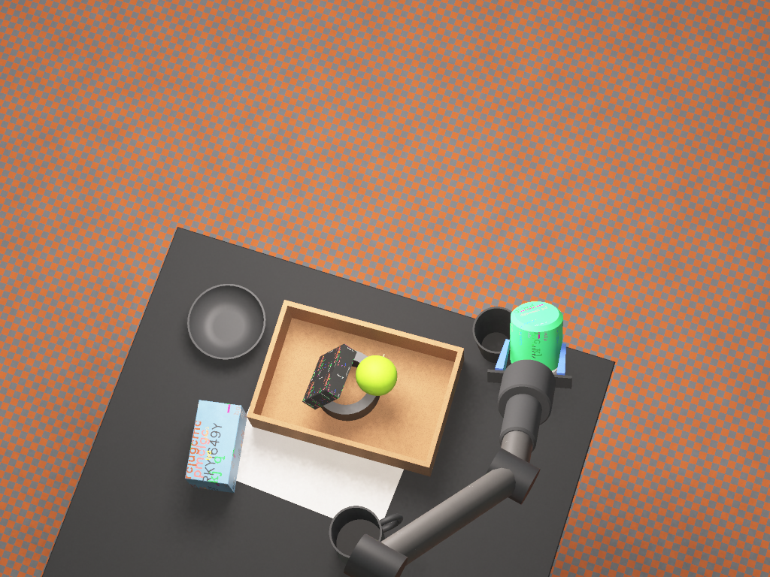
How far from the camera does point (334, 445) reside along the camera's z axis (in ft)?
9.110

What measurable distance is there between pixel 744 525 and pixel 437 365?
0.856 meters

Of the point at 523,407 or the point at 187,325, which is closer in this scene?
the point at 523,407

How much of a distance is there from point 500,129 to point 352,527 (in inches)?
44.79

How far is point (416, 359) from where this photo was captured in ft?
9.357

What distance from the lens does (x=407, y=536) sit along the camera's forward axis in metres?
2.075

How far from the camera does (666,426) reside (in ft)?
11.220

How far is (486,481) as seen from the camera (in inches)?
86.71

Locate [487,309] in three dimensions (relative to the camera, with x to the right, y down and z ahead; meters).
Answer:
(0.162, 0.034, 2.765)

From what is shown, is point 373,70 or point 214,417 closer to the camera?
point 214,417

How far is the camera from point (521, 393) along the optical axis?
2370 millimetres

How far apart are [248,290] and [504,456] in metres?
0.759

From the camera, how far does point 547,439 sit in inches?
110.49

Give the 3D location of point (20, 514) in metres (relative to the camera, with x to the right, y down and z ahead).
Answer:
(-0.714, 0.443, 3.430)

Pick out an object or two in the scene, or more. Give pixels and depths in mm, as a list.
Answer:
- box [329,376]: 2715 mm
- jar [537,333]: 2458 mm

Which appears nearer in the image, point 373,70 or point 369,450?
point 369,450

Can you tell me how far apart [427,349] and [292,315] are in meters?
0.231

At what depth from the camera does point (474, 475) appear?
2.795 metres
